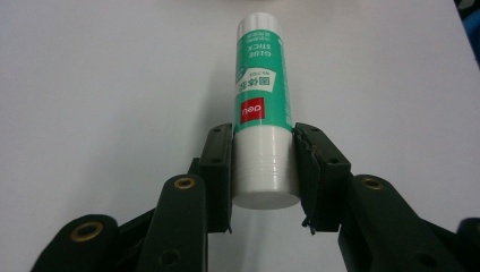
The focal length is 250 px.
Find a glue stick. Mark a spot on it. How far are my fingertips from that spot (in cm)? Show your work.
Where the fingertips would meet: pixel (260, 152), depth ≈ 11.4 cm
Glue stick: pixel (264, 172), depth ≈ 7.5 cm
Ahead = object depth - fingertip depth = 7.5 - 11.4 = -3.9 cm
Right of the fingertips ≈ -0.2 cm
Down from the fingertips ≈ 0.4 cm
Distance = √(ahead² + right² + down²) = √((-3.9)² + (-0.2)² + 0.4²) = 3.9 cm
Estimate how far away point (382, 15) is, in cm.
24.6
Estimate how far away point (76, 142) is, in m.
0.159
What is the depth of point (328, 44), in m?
0.220
